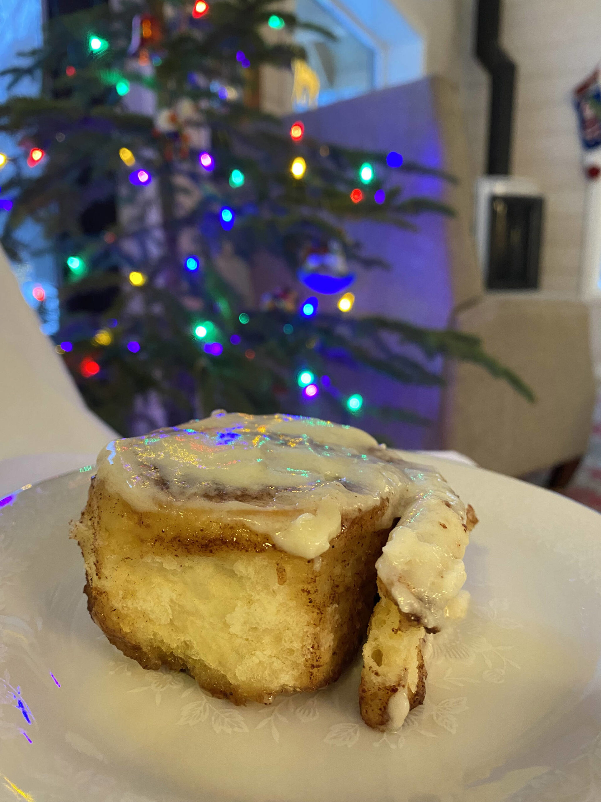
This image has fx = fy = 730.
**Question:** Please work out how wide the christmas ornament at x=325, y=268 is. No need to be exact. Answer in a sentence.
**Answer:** I'd put it at 7 centimeters.

